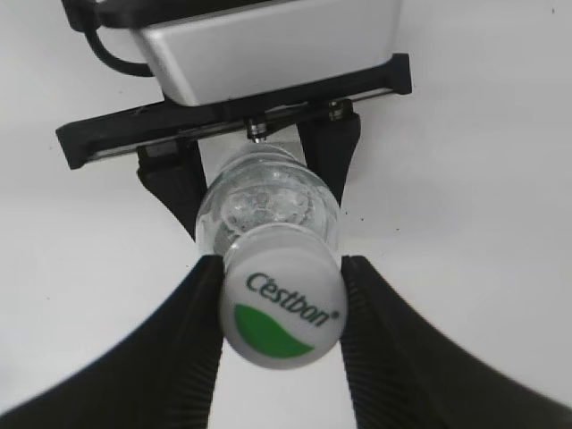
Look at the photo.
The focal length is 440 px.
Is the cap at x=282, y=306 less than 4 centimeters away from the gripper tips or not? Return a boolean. True
